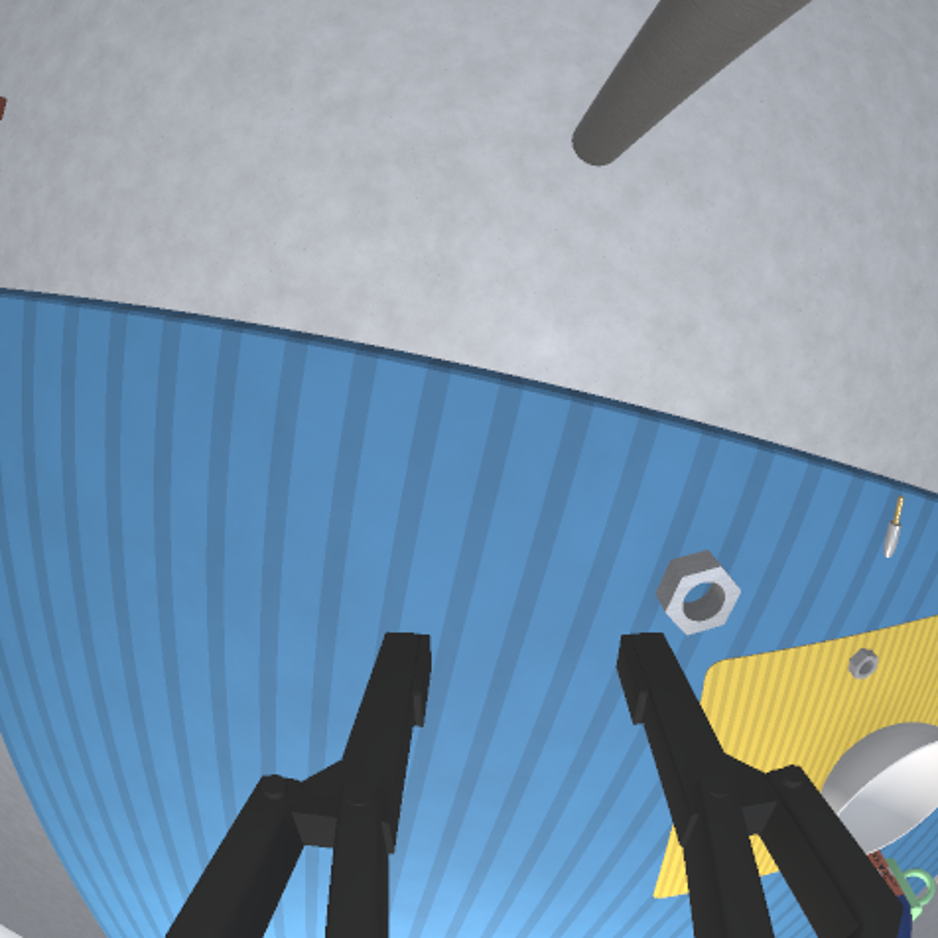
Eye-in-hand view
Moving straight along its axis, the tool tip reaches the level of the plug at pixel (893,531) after 14.9 cm.
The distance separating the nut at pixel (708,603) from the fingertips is 20.2 cm.
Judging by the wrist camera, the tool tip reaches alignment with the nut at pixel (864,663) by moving down.
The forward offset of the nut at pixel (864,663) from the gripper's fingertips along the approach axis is 14.5 cm.
